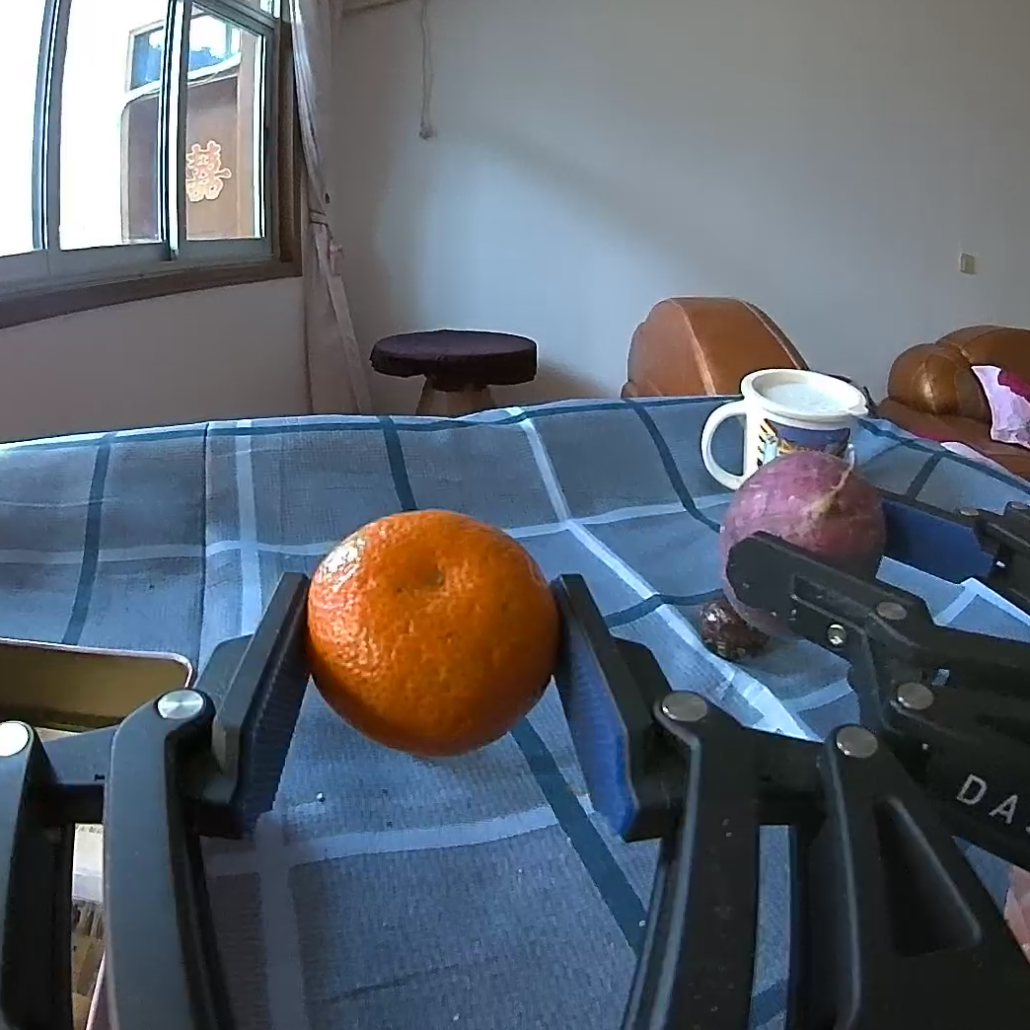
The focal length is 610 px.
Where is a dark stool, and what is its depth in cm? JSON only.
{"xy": [453, 364], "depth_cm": 211.6}
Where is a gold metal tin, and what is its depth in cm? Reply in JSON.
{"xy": [27, 665], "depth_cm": 19.4}
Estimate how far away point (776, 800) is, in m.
0.06
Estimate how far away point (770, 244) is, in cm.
214.3
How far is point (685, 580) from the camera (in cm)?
32.8
